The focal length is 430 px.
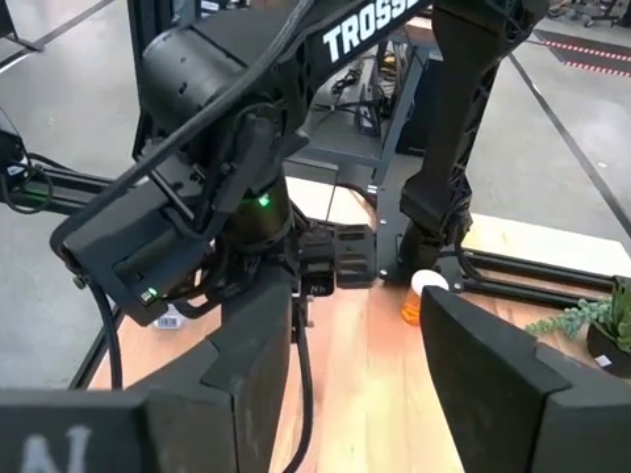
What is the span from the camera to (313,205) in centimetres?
71.1

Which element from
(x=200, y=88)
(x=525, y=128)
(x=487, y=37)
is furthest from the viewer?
(x=525, y=128)

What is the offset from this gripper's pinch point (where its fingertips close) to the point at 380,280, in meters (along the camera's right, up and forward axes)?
(0.084, -0.046, 0.508)

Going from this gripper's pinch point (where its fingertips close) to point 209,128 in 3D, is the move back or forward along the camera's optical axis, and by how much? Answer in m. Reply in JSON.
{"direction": "forward", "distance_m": 0.095}

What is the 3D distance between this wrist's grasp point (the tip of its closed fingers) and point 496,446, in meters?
0.046

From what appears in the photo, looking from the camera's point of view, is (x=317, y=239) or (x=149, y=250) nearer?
(x=149, y=250)

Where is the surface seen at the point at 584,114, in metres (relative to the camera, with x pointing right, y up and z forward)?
(2.025, 0.916, 3.166)

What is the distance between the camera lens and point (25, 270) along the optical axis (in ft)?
5.029

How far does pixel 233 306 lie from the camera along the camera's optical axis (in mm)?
308

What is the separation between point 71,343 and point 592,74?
453.3 cm

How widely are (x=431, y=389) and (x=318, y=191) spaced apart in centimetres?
37.6

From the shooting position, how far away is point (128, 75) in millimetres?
2790

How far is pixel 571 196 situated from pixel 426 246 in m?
2.170

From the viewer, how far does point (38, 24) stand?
316.1 cm

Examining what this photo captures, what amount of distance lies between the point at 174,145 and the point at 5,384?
141.5cm

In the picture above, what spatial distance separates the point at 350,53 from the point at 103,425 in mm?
244

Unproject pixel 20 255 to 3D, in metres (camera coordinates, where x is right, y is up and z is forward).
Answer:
(-1.104, -0.071, 1.577)

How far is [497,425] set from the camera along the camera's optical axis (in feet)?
0.231

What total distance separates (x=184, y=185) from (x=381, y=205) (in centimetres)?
50.9

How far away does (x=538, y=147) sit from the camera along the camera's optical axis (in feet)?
8.790

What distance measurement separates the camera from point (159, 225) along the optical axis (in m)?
0.237

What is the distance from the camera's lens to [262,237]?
288mm

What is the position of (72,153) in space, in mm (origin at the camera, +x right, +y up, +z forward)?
(-1218, 420, 2119)

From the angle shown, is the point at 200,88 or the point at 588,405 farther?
the point at 200,88

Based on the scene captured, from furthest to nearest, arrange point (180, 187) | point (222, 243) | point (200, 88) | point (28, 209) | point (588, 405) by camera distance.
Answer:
1. point (28, 209)
2. point (222, 243)
3. point (180, 187)
4. point (200, 88)
5. point (588, 405)

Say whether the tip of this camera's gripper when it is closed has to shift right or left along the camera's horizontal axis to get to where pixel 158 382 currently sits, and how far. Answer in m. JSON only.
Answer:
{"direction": "left", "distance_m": 0.033}

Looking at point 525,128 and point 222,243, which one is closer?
point 222,243
